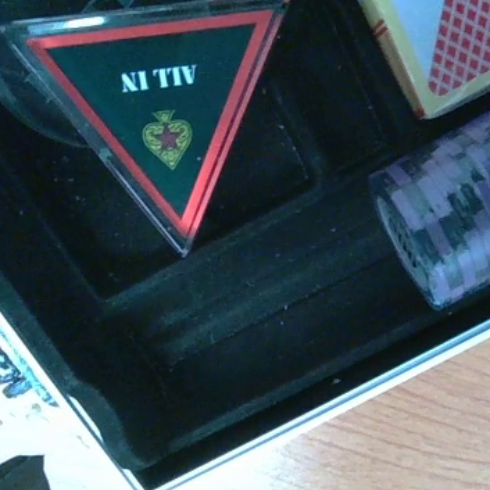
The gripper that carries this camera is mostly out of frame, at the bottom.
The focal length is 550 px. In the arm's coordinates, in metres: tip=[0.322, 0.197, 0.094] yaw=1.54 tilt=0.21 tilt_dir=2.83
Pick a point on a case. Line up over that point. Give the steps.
Case: pixel (208, 356)
Where the gripper would land: (294, 358)
Offset right in the image ~ -0.026 m
Offset up in the image ~ -0.005 m
Image right, in the arm's axes = (cos(yaw), sin(yaw)) = (cos(1.54), sin(1.54)) = (0.031, 1.000)
Image up, in the arm's axes = (-sin(yaw), cos(yaw)) = (-1.000, 0.031)
Move = offset right * image right + offset up * image up = -0.026 * (0.031, 1.000) + (-0.005) * (-1.000, 0.031) = (0.004, -0.026) m
Goal = tip + move = (0.322, 0.197) + (0.004, -0.026) = (0.326, 0.171) m
Distance to move = sqrt(0.004**2 + (-0.026)**2) = 0.026 m
Lined up already (within 0.02 m)? 0.026 >= 0.02, so no
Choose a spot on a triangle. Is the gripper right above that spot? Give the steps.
Triangle: pixel (153, 82)
Where the gripper would land: (294, 358)
Offset right in the image ~ -0.036 m
Offset up in the image ~ 0.074 m
Image right, in the arm's axes = (cos(yaw), sin(yaw)) = (cos(1.54), sin(1.54)) = (0.031, 1.000)
Image up, in the arm's axes = (-sin(yaw), cos(yaw)) = (-1.000, 0.031)
Move = offset right * image right + offset up * image up = -0.036 * (0.031, 1.000) + 0.074 * (-1.000, 0.031) = (-0.075, -0.034) m
Goal = tip + move = (0.322, 0.197) + (-0.075, -0.034) = (0.247, 0.163) m
Distance to move = sqrt((-0.075)**2 + (-0.034)**2) = 0.082 m
Lined up (within 0.02 m)? 0.082 >= 0.02, so no
